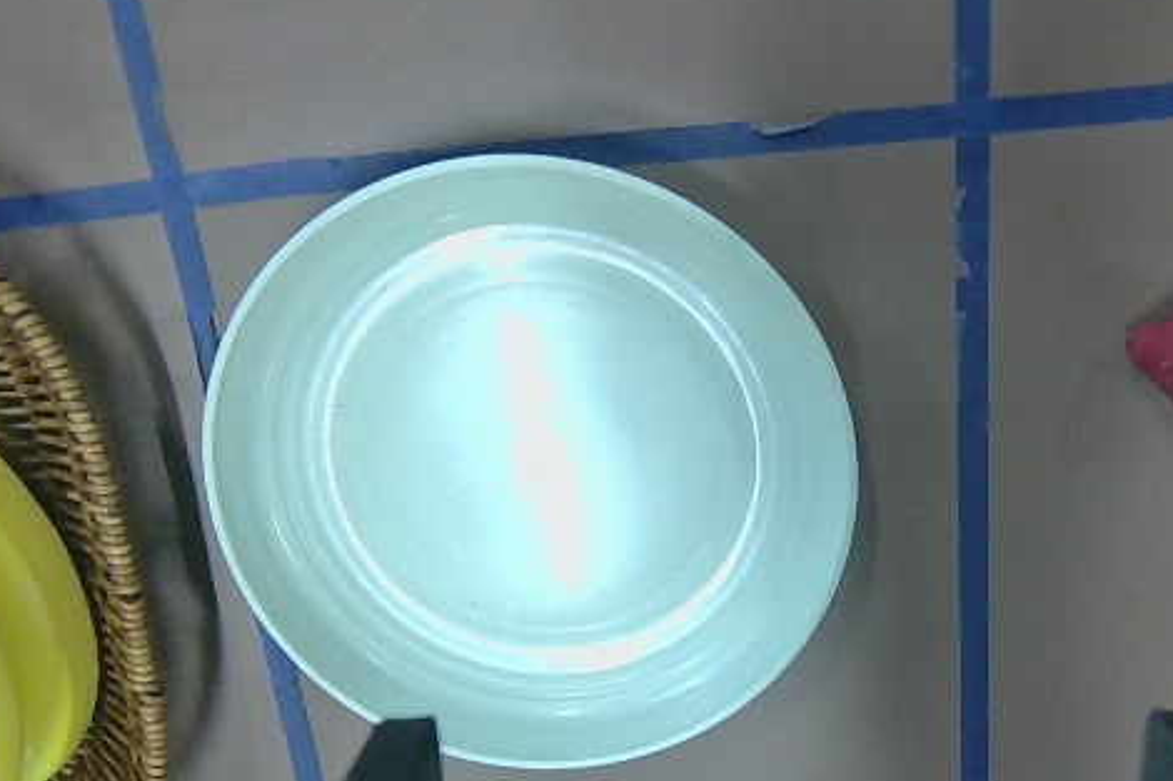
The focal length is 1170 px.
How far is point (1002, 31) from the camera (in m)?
0.326
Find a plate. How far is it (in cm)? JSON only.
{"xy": [532, 460], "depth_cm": 36.7}
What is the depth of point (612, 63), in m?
0.331
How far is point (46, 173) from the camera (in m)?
0.347
